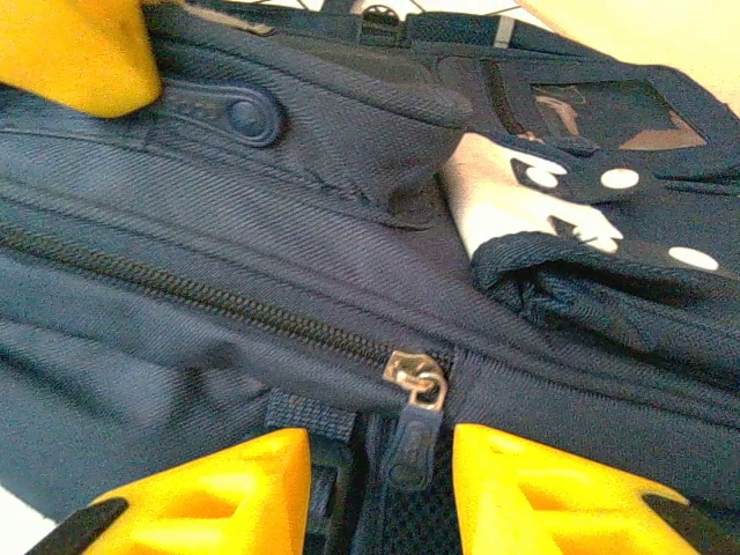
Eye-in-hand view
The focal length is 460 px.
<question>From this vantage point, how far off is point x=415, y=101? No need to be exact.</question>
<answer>Approximately 102 millimetres</answer>
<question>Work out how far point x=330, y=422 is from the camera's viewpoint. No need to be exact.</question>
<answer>Approximately 108 millimetres</answer>
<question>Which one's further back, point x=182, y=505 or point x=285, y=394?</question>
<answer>Point x=285, y=394</answer>
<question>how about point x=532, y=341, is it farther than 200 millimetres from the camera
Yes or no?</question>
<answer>No</answer>
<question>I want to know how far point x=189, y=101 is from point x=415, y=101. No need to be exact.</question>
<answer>Approximately 51 millimetres</answer>
